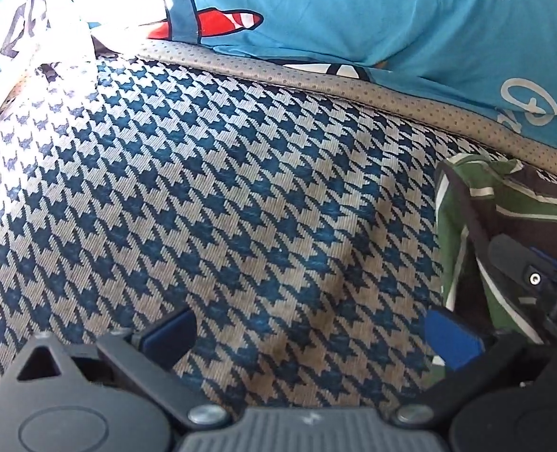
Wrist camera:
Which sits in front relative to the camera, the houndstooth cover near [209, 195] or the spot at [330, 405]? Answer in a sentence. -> The nearer one is the spot at [330, 405].
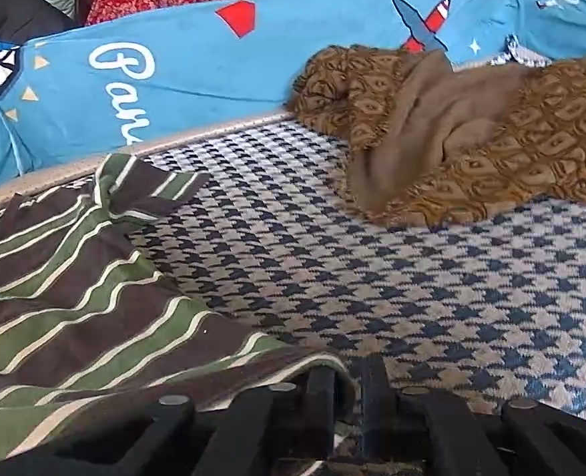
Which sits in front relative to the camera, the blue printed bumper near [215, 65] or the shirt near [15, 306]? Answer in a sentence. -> The nearer one is the shirt.
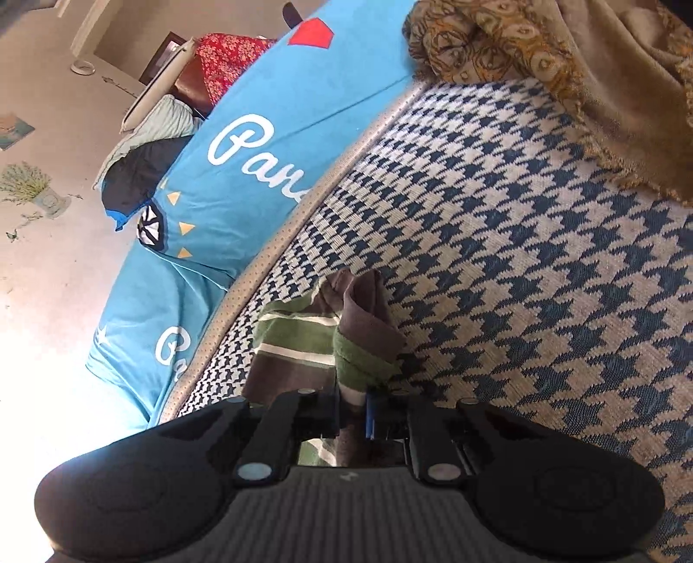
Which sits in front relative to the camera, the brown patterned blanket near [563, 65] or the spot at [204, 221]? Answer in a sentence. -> The nearer one is the brown patterned blanket near [563, 65].
